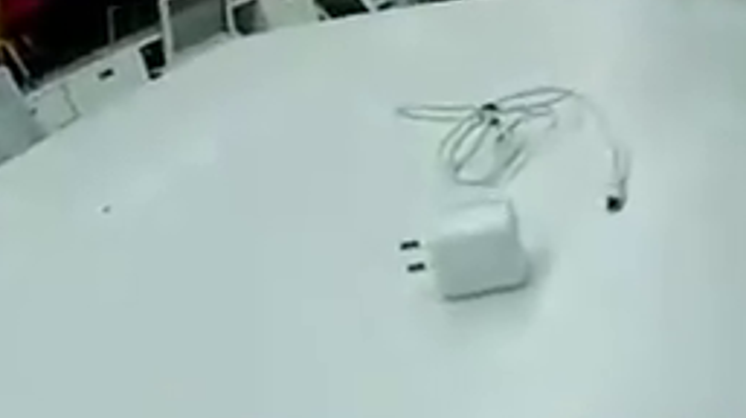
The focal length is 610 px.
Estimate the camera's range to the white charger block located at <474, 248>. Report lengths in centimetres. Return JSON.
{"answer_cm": 27.0}

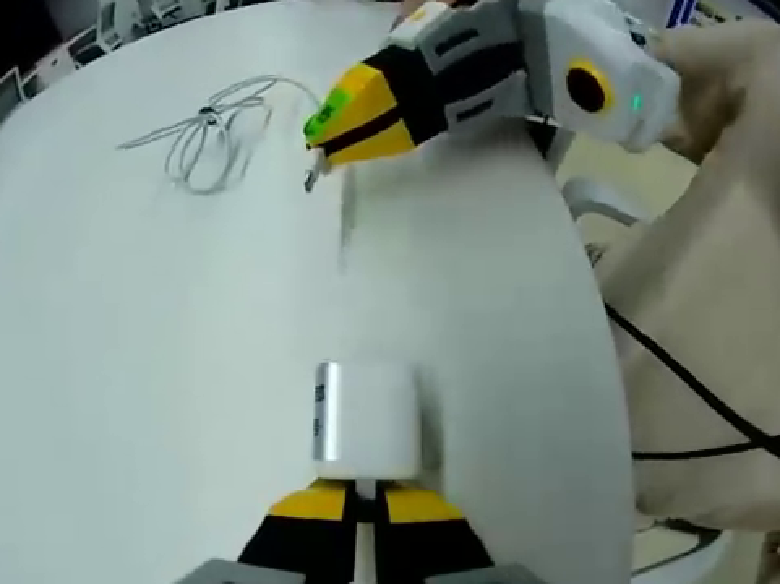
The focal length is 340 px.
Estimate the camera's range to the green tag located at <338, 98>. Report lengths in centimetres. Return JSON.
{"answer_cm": 13.4}

